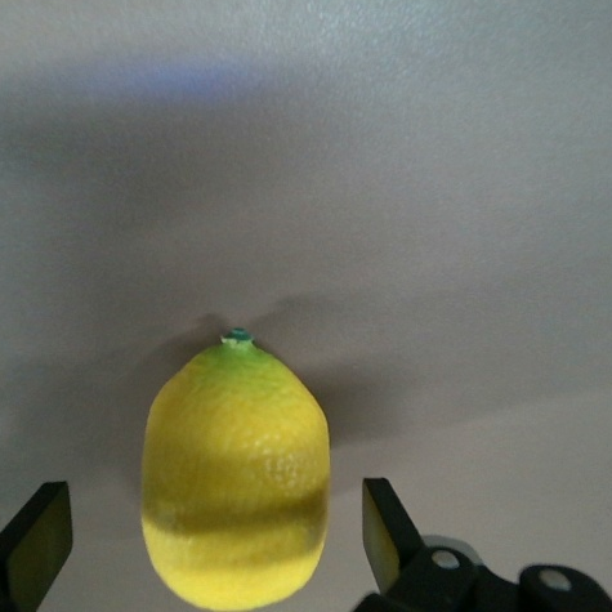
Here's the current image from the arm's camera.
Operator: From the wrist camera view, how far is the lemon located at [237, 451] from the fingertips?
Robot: approx. 38 mm
